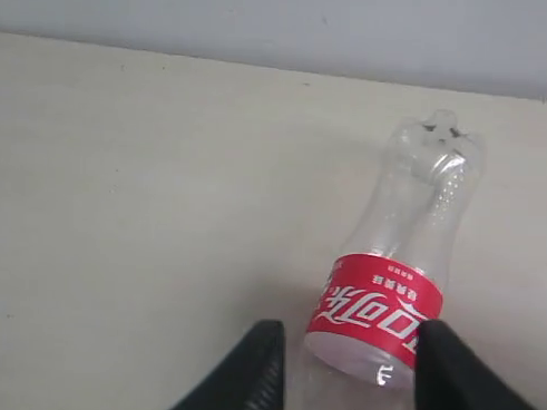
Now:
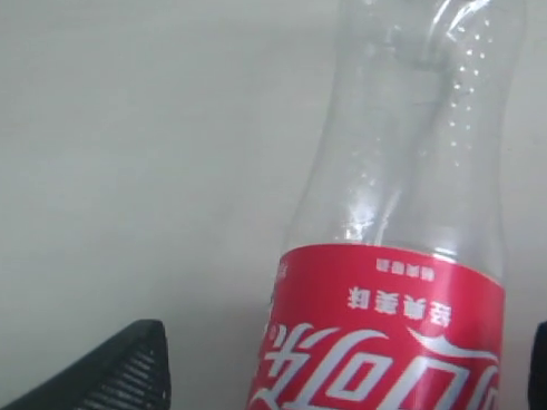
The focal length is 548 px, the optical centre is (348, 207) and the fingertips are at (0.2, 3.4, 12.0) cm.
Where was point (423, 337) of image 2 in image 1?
[402, 302]
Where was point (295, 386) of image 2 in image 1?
[342, 310]
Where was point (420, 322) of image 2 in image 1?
[402, 295]
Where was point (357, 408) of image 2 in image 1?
[369, 322]
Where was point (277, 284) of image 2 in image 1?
[335, 270]
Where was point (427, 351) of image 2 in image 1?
[403, 308]
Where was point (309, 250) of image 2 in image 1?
[355, 256]
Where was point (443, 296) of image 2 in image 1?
[415, 288]
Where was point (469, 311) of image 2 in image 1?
[424, 298]
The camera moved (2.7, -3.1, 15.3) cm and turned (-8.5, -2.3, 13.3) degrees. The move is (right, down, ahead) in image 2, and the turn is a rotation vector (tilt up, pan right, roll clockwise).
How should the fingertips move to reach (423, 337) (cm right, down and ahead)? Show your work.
Match in image 1: (402, 302)
Lens distortion: small
Corrected for the turn = (402, 302) rotated by (8.5, 2.3, -13.3) degrees = (434, 203)
Shift in y = 203 − 337 = -134 px
Pixels from centre = 203 − 207 = -4 px
Depth = (focal length × move down − pixels from centre × move ahead) / shift = (548 × (-3.1) − (-4) × 15.3) / (-134) = (-1698.8 − (-61.2)) / (-134) = -1637.6 / (-134) = 12.2 cm
Right of the camera = (x − centre x) × depth / focal length = (423 − 348) × 12.2 / 548 = 1.7 cm
Down from the camera = (y − centre y) × depth / focal length = (337 − 207) × 12.2 / 548 = 2.9 cm
From the fingertips = (right, down, depth) − fingertips = (1.7, 2.9, 12.2) − (0.2, 3.4, 12.0) = (1.5, -0.5, 0.2) cm
Would the fingertips close on that exact spot? yes
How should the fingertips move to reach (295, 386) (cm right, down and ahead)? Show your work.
Match in image 1: (342, 310)
Lens distortion: small
Corrected for the turn = (342, 310) rotated by (8.5, 2.3, -13.3) degrees = (378, 224)
Shift in y = 224 − 386 = -162 px
Pixels from centre = 224 − 207 = 17 px
Depth = (focal length × move down − pixels from centre × move ahead) / shift = (548 × (-3.1) − 17 × 15.3) / (-162) = (-1698.8 − 260.1) / (-162) = -1958.9 / (-162) = 12.1 cm
Right of the camera = (x − centre x) × depth / focal length = (295 − 348) × 12.1 / 548 = -1.2 cm
Down from the camera = (y − centre y) × depth / focal length = (386 − 207) × 12.1 / 548 = 4.0 cm
From the fingertips = (right, down, depth) − fingertips = (-1.2, 4.0, 12.1) − (0.2, 3.4, 12.0) = (-1.4, 0.6, 0.1) cm
Would the fingertips close on that exact spot? yes
